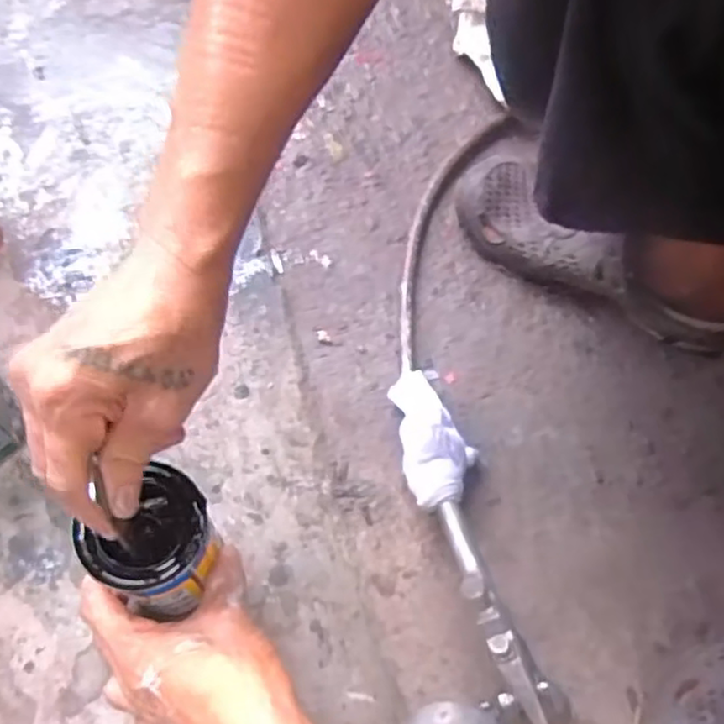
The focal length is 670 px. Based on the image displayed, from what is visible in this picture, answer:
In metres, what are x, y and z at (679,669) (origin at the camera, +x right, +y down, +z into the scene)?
(0.224, 0.220, 0.477)

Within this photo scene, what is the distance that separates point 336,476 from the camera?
20.36 inches

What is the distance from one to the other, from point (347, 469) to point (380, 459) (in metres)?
0.028

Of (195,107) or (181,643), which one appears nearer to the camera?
(195,107)

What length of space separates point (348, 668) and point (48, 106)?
1.879 feet

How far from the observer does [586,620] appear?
1.634 ft

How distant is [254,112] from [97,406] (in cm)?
14.1

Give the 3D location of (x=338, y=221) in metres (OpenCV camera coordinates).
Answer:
(-0.024, -0.127, 0.631)

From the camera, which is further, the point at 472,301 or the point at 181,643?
the point at 472,301

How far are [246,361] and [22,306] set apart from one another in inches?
7.70

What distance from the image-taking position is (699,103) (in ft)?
1.258

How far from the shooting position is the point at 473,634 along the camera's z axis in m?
0.481

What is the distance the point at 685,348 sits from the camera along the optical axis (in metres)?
0.608

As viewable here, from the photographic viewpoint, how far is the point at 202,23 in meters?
0.289

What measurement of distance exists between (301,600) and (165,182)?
30.4cm

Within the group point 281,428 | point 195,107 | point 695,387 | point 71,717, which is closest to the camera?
point 195,107

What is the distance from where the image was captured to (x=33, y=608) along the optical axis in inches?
17.53

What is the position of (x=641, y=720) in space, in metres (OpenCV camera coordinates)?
(0.190, 0.245, 0.452)

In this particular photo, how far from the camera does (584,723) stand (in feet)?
1.538

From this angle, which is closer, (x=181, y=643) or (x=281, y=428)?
(x=181, y=643)

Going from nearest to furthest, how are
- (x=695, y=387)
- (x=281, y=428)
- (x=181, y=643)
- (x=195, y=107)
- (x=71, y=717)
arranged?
(x=195, y=107)
(x=181, y=643)
(x=71, y=717)
(x=281, y=428)
(x=695, y=387)

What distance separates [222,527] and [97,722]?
0.155m

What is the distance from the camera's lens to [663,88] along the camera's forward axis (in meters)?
0.379
